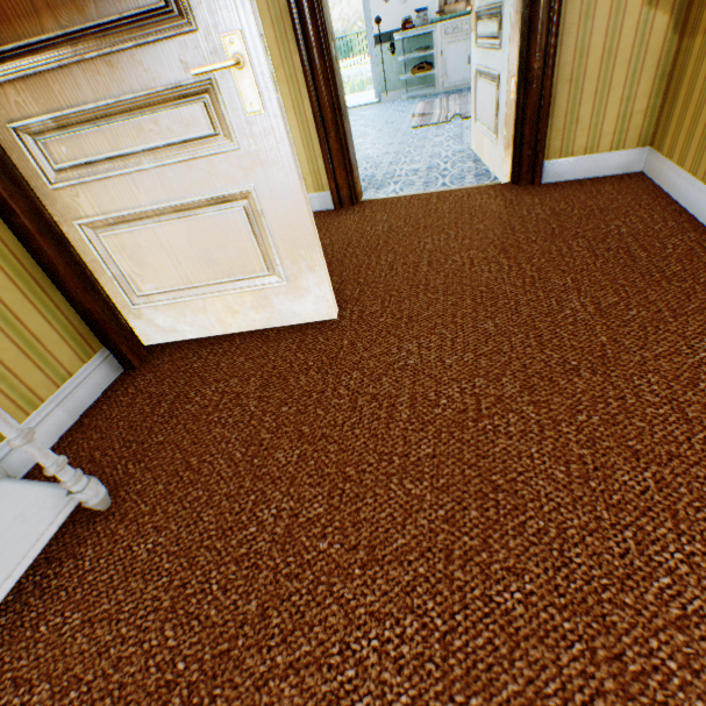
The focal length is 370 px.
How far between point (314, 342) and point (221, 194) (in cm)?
77

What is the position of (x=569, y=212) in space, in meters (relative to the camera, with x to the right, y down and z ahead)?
(1.41, -0.91, 2.39)

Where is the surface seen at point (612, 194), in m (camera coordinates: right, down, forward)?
(1.74, -1.06, 2.46)

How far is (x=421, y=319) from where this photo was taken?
1.83m

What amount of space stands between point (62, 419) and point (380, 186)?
309cm

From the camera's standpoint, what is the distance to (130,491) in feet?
4.55

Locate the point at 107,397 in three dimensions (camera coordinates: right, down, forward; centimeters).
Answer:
(-121, 22, 186)

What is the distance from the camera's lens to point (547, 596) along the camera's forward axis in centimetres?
89

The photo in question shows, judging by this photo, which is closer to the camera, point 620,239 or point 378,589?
point 378,589

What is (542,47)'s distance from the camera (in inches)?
91.4

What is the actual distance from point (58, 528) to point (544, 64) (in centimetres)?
345

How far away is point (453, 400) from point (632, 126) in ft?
8.38

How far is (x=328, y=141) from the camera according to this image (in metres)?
2.95

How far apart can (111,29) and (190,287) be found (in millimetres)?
998

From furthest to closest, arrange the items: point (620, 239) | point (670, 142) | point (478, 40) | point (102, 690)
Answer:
point (478, 40)
point (670, 142)
point (620, 239)
point (102, 690)

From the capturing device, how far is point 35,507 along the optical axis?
4.10ft

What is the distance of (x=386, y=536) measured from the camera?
3.53 ft

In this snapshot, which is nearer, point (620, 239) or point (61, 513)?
point (61, 513)

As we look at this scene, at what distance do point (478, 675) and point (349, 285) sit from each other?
1821 mm

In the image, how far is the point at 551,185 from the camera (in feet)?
9.11

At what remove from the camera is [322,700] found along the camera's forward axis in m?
0.84

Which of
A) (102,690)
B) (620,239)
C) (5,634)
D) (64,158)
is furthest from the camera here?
(620,239)
